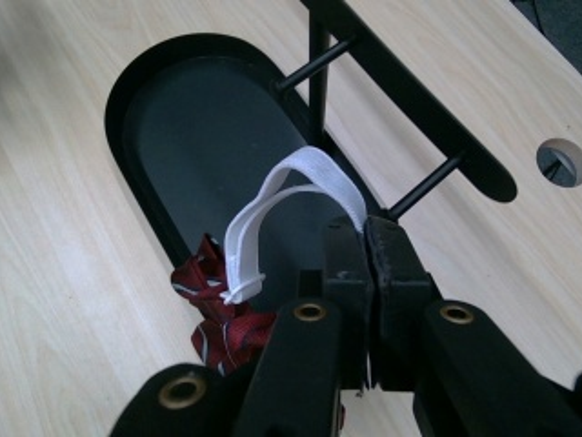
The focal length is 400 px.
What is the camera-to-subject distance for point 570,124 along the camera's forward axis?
0.351m

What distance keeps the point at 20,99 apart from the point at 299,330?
417 millimetres

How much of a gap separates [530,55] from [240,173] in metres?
0.308

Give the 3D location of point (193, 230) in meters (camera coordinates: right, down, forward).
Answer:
(-0.079, 0.010, 0.331)

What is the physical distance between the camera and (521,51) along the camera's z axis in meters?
0.375

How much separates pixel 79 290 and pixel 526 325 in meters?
0.355

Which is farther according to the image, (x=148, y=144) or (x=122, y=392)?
(x=148, y=144)

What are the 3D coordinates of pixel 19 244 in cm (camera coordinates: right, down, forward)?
(-21.9, 2.1, 33.5)

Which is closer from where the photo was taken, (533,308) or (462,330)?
(462,330)

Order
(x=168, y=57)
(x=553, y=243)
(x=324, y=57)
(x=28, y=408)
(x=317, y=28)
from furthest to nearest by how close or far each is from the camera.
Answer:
(x=168, y=57), (x=553, y=243), (x=28, y=408), (x=317, y=28), (x=324, y=57)

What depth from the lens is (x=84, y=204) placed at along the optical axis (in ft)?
1.126

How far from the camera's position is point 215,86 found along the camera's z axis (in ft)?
1.209

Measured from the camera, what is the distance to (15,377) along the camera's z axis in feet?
0.998

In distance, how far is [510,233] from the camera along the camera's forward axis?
323 mm

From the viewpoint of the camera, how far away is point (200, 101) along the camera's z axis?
36.5cm

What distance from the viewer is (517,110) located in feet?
1.171

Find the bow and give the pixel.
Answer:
(222, 317)

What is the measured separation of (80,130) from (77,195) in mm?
63
